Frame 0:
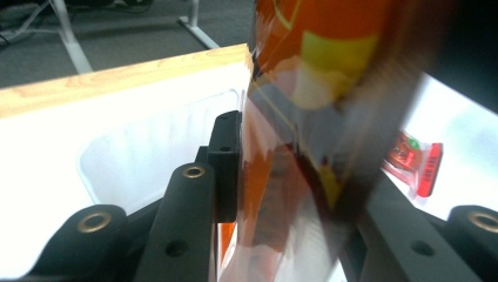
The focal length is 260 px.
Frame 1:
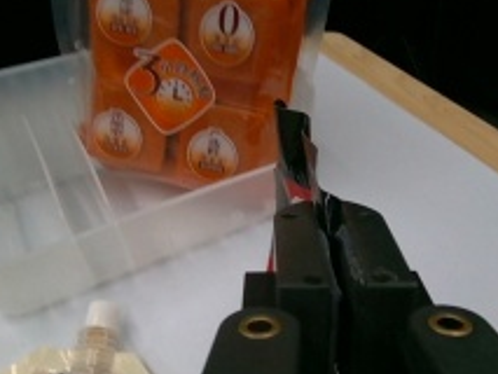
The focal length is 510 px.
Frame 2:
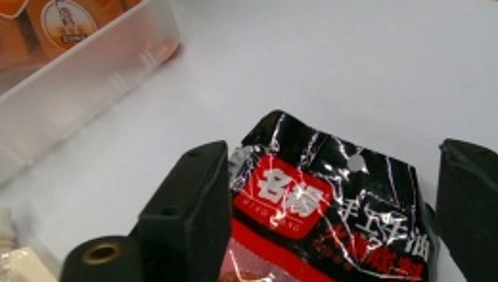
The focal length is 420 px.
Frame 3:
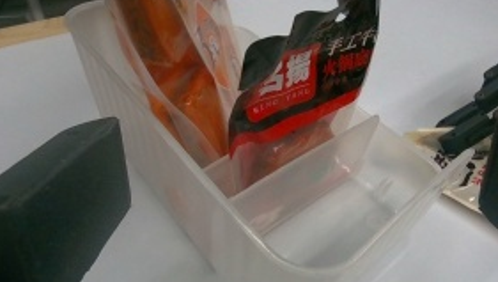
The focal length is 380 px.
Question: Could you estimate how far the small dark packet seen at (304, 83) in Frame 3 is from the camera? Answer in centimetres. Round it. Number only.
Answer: 18

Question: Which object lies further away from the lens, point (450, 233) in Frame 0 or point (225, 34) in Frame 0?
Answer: point (225, 34) in Frame 0

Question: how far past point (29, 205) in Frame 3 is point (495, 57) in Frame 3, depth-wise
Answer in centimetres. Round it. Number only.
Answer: 38

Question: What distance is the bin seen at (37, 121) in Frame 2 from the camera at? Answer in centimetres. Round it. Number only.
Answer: 26

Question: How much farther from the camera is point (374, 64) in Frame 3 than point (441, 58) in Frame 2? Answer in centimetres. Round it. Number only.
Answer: 17

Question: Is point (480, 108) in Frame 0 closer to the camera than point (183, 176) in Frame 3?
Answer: no

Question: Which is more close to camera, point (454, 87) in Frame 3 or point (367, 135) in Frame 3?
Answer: point (367, 135) in Frame 3

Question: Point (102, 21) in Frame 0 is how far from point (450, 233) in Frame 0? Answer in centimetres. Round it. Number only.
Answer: 205

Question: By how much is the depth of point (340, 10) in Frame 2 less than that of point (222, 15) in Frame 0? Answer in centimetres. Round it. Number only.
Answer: 181

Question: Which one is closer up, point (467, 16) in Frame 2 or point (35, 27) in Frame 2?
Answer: point (467, 16) in Frame 2

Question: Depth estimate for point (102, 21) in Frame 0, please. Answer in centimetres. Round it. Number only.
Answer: 166

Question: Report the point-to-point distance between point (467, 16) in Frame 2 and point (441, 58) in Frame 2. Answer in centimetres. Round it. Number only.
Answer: 4

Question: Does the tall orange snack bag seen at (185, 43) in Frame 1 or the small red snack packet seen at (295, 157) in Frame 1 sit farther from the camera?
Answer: tall orange snack bag

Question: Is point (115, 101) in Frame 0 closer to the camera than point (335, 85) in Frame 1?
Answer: yes

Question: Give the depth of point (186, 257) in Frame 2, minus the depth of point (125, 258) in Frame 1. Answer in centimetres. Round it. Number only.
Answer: -24

